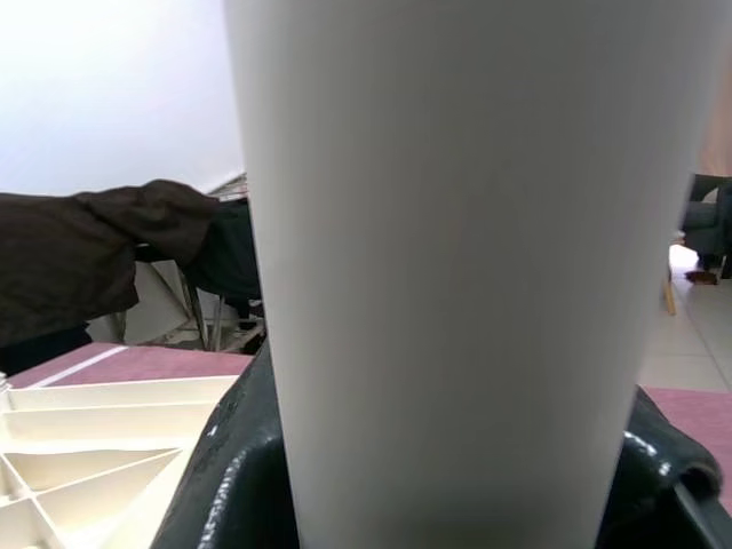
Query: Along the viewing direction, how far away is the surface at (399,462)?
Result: Roughly 6.2 cm from the viewpoint.
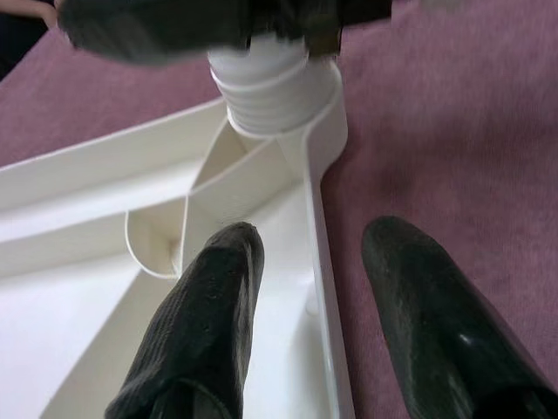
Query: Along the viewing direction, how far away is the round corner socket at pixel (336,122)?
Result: Roughly 18.6 cm from the viewpoint.
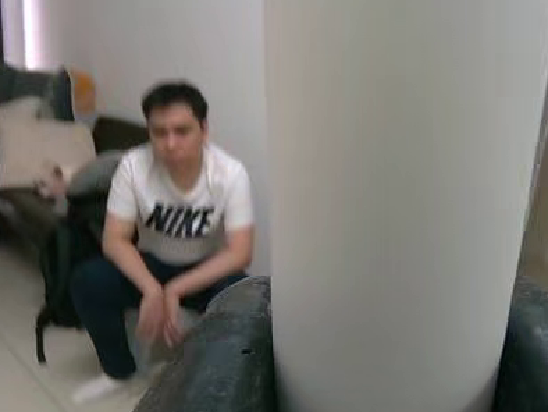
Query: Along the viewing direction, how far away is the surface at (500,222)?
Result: Roughly 5.9 cm from the viewpoint.
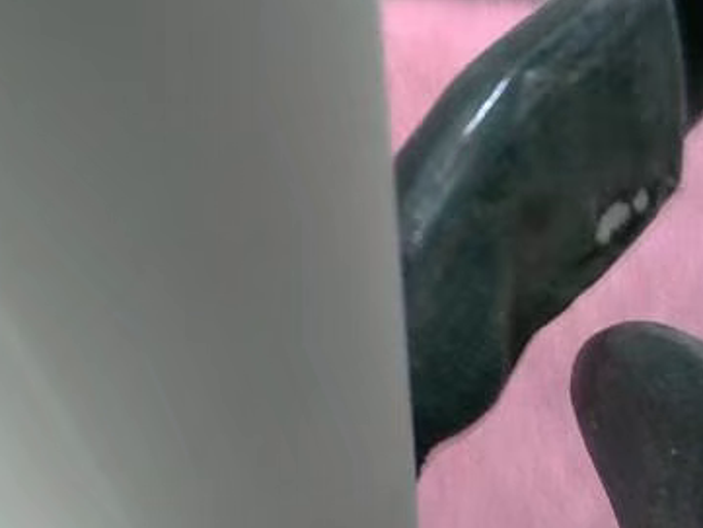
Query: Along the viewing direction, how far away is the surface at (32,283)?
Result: Roughly 5.5 cm from the viewpoint.
